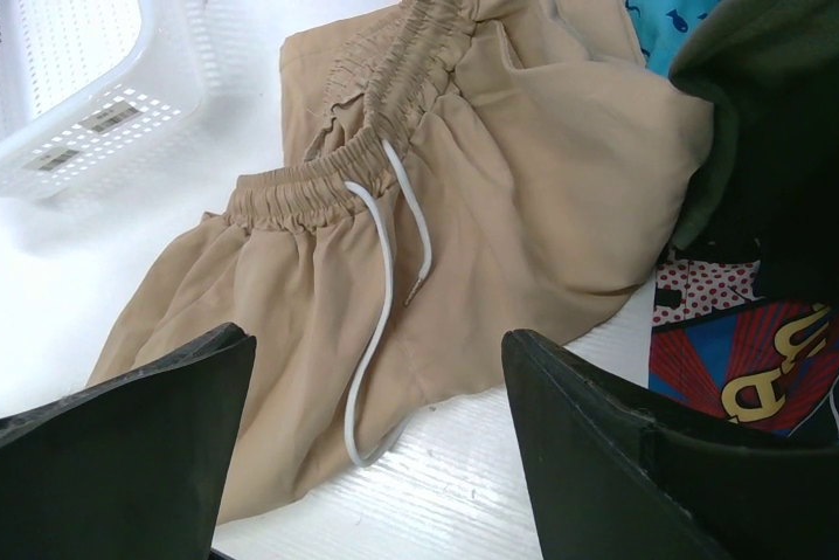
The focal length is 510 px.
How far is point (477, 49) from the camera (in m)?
0.30
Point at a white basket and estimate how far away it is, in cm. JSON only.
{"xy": [46, 84], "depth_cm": 50.8}
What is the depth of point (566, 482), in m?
0.10
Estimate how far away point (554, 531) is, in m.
0.11
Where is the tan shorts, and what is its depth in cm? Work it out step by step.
Location: (550, 140)
Edges: (140, 364), (642, 61)
Span in the image = sqrt((642 - 140)^2 + (364 - 61)^2) = 586 px
Actual span: about 35.1 cm
Distance = focal length * actual span / span in the image = 510 * 35.1 / 586 = 30.5 cm
